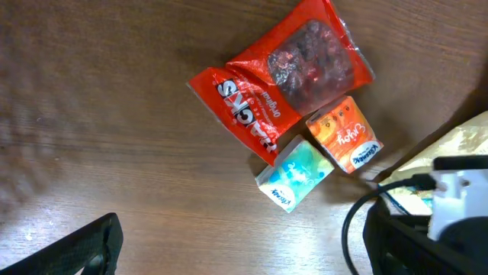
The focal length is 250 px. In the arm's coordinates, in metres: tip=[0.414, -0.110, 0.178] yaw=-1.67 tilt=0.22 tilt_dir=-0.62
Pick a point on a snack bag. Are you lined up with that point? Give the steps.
Snack bag: at (303, 65)
Going straight down, the gripper lands at: (226, 131)
Gap right in the image ≈ 0.074 m
Gap up in the image ≈ 0.064 m
Image right, in the arm's axes = (cos(yaw), sin(yaw)) = (cos(-1.67), sin(-1.67)) = (-0.099, -0.995)
Image up, in the arm's axes = (-sin(yaw), cos(yaw)) = (0.995, -0.099)
Move = gap right * image right + gap up * image up = 0.074 * (-0.099, -0.995) + 0.064 * (0.995, -0.099) = (0.056, -0.080) m
New position = tip + move = (0.414, -0.110) + (0.056, -0.080) = (0.470, -0.190) m
Length of the move = sqrt(0.056^2 + (-0.080)^2) = 0.098 m
Lined up (within 0.02 m)? 0.098 >= 0.02, so no
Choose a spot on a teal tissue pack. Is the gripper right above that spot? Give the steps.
Teal tissue pack: at (287, 182)
Going straight down, the gripper lands at: (226, 131)
Gap right in the image ≈ 0.066 m
Gap up in the image ≈ -0.059 m
Image right, in the arm's axes = (cos(yaw), sin(yaw)) = (cos(-1.67), sin(-1.67)) = (-0.099, -0.995)
Image up, in the arm's axes = (-sin(yaw), cos(yaw)) = (0.995, -0.099)
Move = gap right * image right + gap up * image up = 0.066 * (-0.099, -0.995) + (-0.059) * (0.995, -0.099) = (-0.065, -0.060) m
New position = tip + move = (0.414, -0.110) + (-0.065, -0.060) = (0.349, -0.170) m
Length of the move = sqrt((-0.065)^2 + (-0.060)^2) = 0.088 m
Lined up (within 0.02 m)? 0.088 >= 0.02, so no
